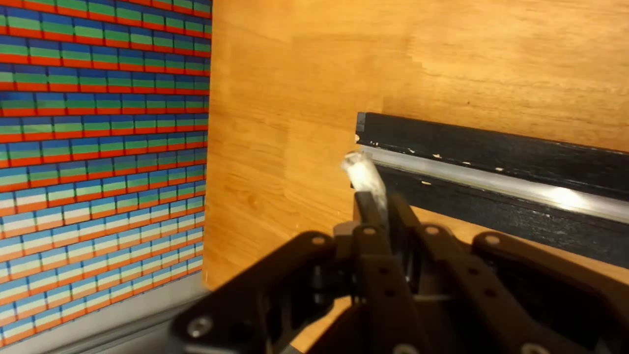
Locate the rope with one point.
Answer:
(365,174)

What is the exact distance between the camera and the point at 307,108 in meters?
0.410

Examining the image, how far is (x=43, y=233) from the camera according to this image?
63.2 centimetres

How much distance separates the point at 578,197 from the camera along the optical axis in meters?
0.228

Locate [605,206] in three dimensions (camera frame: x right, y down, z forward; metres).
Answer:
(0.178, 0.017, 0.222)

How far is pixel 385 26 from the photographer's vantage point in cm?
33.9

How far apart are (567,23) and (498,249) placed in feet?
0.759

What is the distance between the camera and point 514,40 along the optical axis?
0.917 ft

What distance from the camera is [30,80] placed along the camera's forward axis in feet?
1.857

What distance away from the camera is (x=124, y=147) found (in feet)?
2.329

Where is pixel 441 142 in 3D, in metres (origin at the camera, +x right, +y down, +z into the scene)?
(0.094, -0.027, 0.270)

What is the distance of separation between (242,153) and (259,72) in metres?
0.109

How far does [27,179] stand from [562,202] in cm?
73.2

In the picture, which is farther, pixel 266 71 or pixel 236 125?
pixel 236 125

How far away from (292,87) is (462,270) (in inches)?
13.84

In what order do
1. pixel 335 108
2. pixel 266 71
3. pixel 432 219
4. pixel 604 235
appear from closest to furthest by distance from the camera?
1. pixel 604 235
2. pixel 432 219
3. pixel 335 108
4. pixel 266 71

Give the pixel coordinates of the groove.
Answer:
(471, 177)

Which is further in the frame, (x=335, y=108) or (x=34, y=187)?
(x=34, y=187)

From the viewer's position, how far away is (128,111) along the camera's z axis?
70.0 cm
